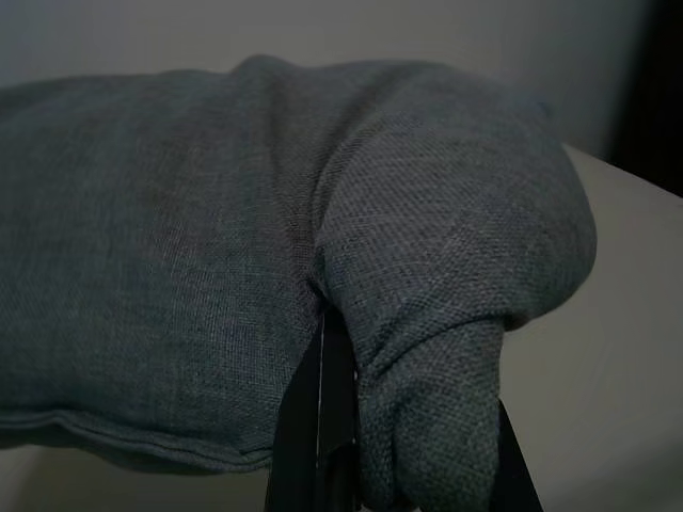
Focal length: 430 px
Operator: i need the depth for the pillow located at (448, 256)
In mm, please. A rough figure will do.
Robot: Estimated at 71 mm.
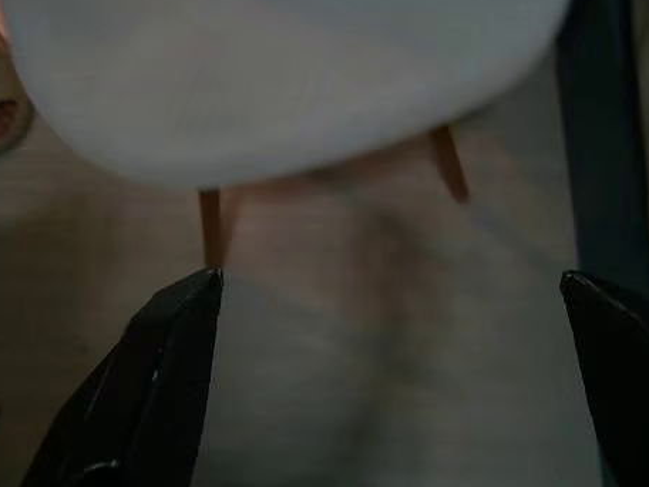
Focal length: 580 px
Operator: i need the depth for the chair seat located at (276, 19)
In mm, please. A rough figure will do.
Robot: Estimated at 416 mm.
